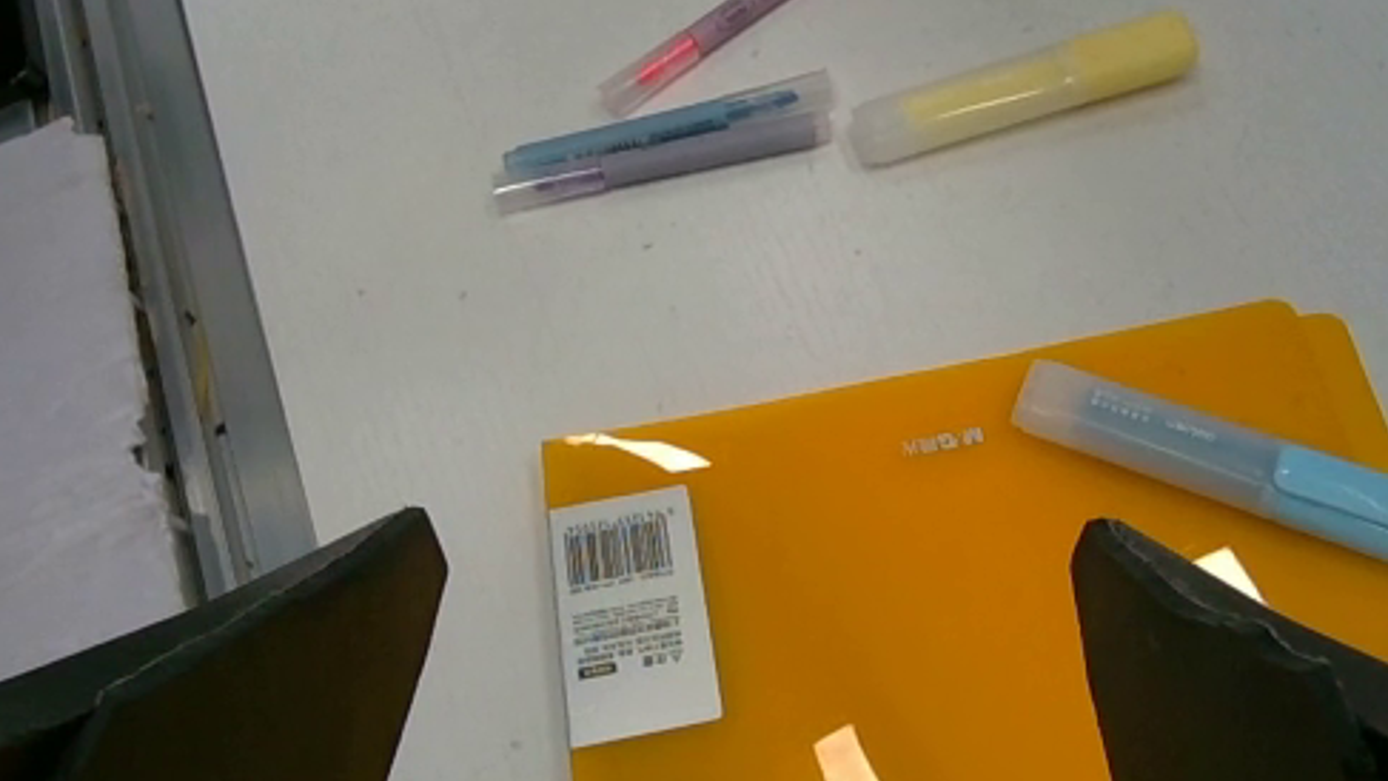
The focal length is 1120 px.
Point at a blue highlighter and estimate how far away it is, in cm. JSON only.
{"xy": [1226, 466], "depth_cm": 30.9}
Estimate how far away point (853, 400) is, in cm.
34.5
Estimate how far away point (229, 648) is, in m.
0.10
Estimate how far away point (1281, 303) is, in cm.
34.6
